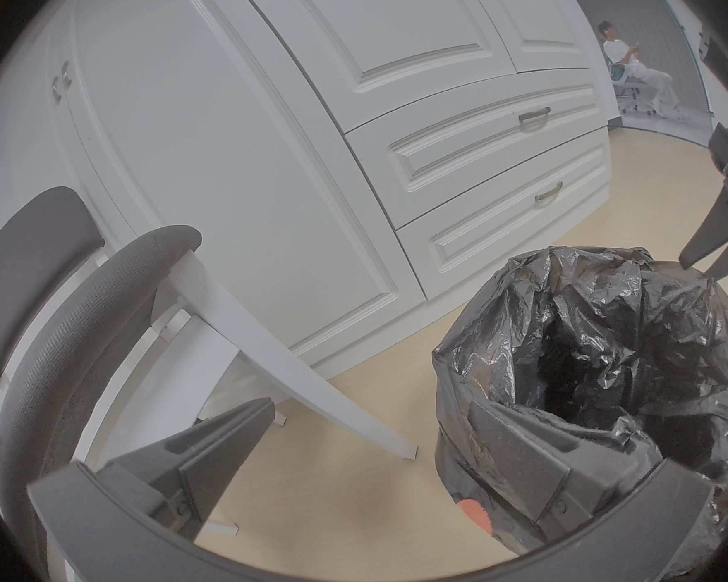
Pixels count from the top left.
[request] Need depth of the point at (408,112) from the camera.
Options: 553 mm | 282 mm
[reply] 282 mm
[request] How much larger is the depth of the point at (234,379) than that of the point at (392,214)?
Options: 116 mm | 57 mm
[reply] 116 mm
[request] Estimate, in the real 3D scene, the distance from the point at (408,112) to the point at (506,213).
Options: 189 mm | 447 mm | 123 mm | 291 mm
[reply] 291 mm
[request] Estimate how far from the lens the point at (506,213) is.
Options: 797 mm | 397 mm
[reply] 397 mm
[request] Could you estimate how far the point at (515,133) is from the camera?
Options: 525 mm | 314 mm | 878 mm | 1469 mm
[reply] 314 mm
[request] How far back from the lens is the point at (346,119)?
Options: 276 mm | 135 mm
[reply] 276 mm
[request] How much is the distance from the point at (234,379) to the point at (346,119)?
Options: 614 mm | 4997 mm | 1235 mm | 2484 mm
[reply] 614 mm
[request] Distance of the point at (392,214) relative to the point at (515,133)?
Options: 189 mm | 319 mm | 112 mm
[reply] 319 mm
